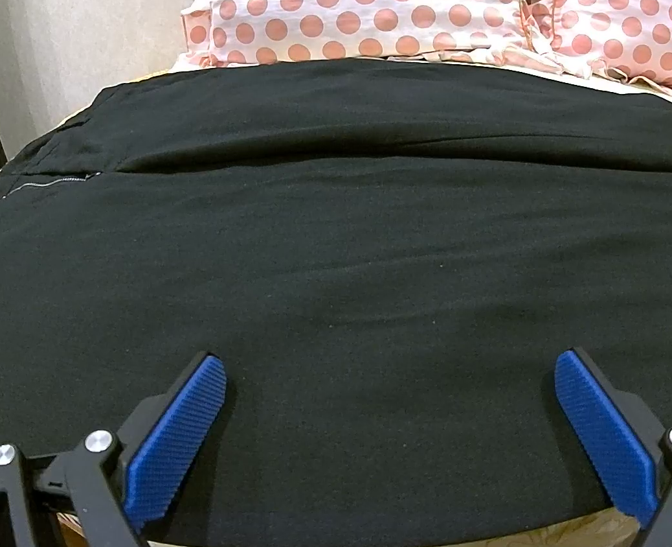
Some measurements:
Give me the depth of the pants at (393, 244). Measure in metres. Reply in plain English. The distance between the lens and the pants at (393, 244) is 0.147 metres.
Depth difference? the surface at (230, 186) vs. the surface at (358, 442). Measure in metres. Reply in plain English. Relative to the camera, the surface at (230, 186) is deeper than the surface at (358, 442) by 0.096 metres.
Let me know whether the surface at (347, 355) is farther from the camera than 0.05 metres. True or false? True.
Work out how far the surface at (606, 2) is from the camera's viewpoint. Measure in metres. Reply in plain English. The z-distance from the camera to the surface at (606, 2) is 0.326 metres.
So how far away from us is the surface at (524, 336) in this picture (metres)? Reply in plain English. The surface at (524, 336) lies at roughly 0.110 metres from the camera.
How far away from the viewer does the surface at (535, 330) sit (metres)? Reply in plain English. The camera sees the surface at (535, 330) at a depth of 0.111 metres.
what is distance of the surface at (410, 301) to the camera
Measure in metres. Reply in plain English. The estimated depth of the surface at (410, 301) from the camera is 0.125 metres.
